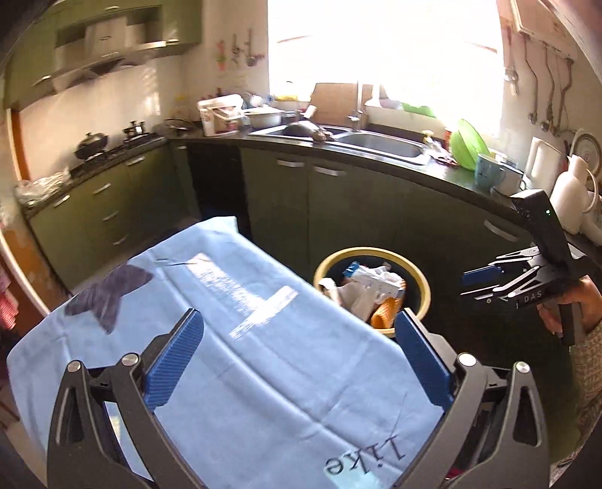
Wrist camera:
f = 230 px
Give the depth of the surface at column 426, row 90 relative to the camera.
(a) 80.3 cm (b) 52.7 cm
(a) 80.3 cm
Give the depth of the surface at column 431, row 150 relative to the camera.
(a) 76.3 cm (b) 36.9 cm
(a) 76.3 cm
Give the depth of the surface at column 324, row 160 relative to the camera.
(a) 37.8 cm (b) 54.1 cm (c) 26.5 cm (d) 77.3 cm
(d) 77.3 cm
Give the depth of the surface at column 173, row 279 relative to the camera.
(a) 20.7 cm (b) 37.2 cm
(b) 37.2 cm
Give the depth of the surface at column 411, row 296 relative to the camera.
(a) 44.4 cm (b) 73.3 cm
(a) 44.4 cm
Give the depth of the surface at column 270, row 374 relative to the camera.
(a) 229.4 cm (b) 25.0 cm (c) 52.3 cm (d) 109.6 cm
(b) 25.0 cm
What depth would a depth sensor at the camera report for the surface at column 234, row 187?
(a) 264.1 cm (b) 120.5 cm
(b) 120.5 cm
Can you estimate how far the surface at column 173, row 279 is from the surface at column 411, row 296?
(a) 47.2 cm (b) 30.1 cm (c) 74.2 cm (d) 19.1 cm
(a) 47.2 cm
